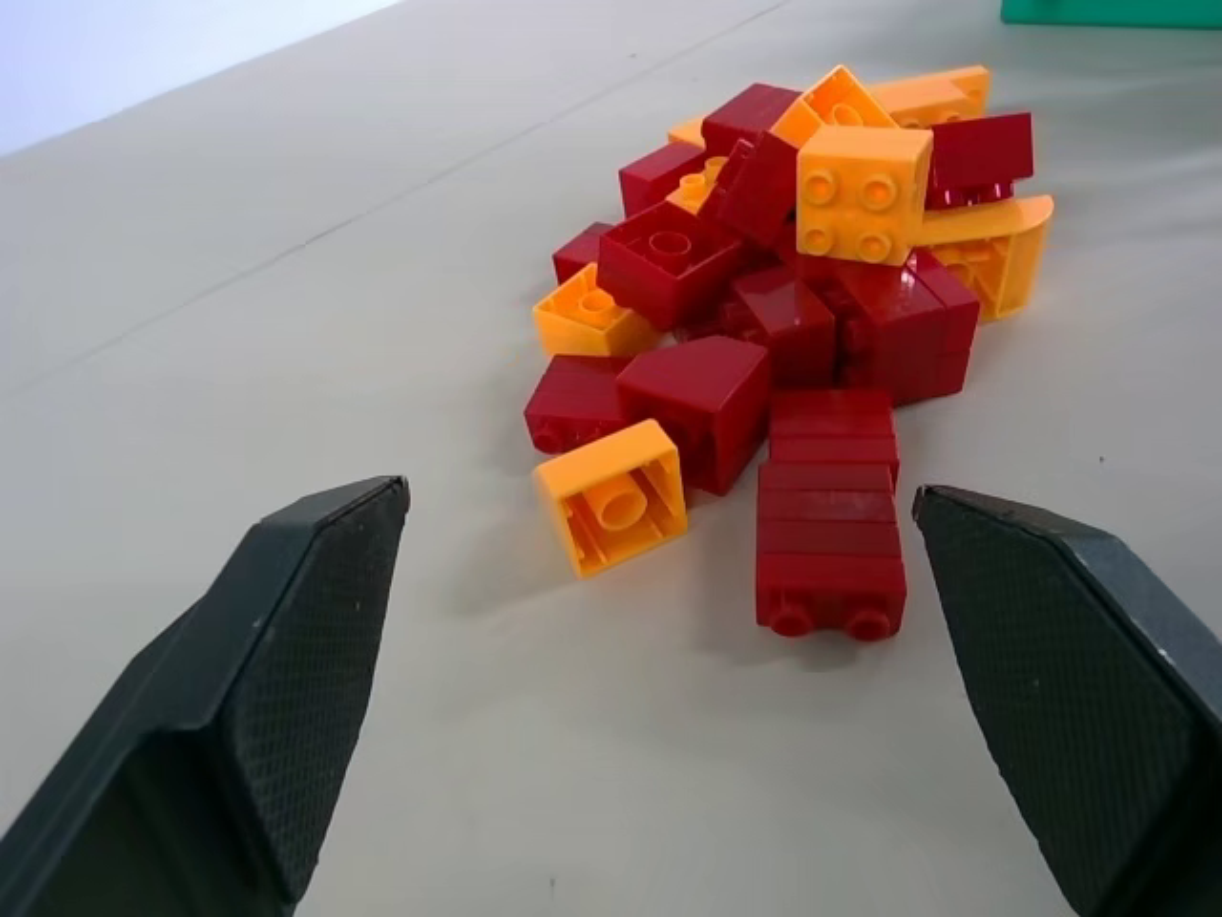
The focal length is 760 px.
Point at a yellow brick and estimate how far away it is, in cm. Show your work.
Location: (613, 491)
Edges: (553, 525), (679, 469)
Span in the image = √((679 − 553)² + (525 − 469)²) = 138 px
Actual span ≈ 3.2 cm
Distance = focal length × actual span ÷ span in the image = 760 × 3.2 ÷ 138 = 17.6 cm
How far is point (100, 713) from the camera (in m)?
0.058
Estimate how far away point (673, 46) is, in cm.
47.5
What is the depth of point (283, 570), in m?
0.068
